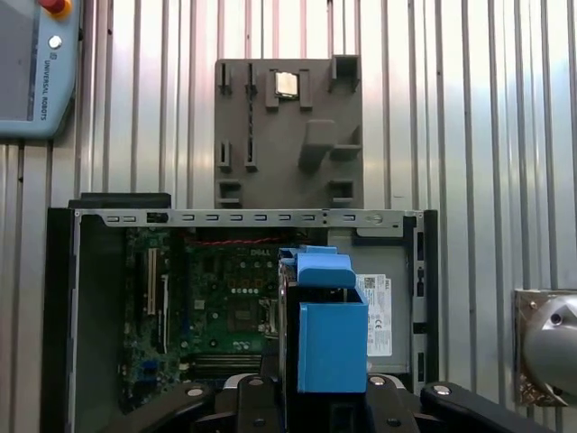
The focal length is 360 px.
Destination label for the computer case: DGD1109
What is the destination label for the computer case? DGD1109
Can you tell how far the spot at pixel (328, 335) is from the camera? Along the camera's viewing axis, the spot at pixel (328, 335) is 10.3cm out.
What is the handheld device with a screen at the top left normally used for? Programming and controlling a robot
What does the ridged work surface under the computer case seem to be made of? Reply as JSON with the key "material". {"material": "metal"}
Give me the range from the camera to the teach pendant at pixel (35, 72). The range from the camera to the teach pendant at pixel (35, 72) is 47.3cm.
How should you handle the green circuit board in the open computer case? Gently, by its edges
